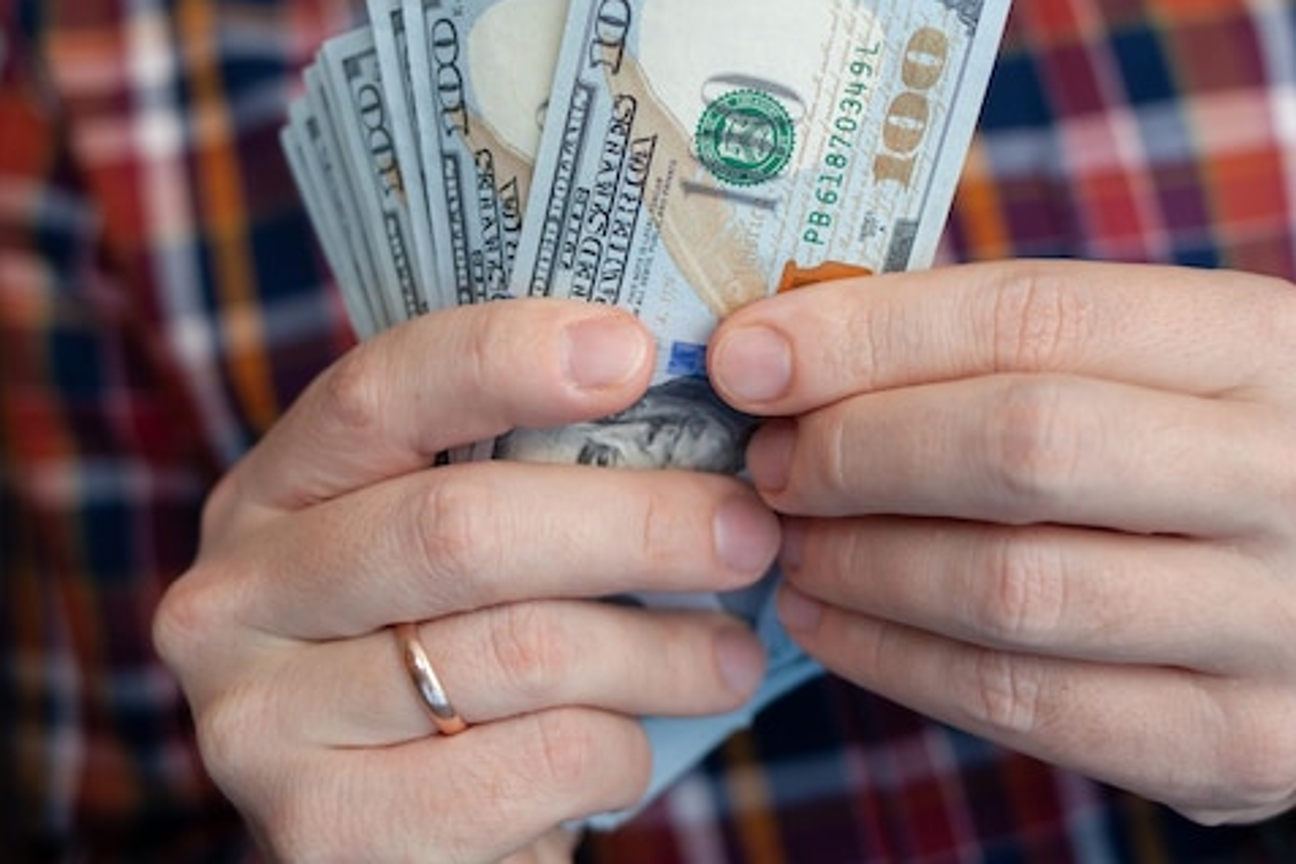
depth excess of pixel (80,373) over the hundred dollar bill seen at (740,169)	123 mm
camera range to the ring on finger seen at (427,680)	353 mm
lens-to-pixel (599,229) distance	353 mm
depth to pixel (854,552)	352 mm
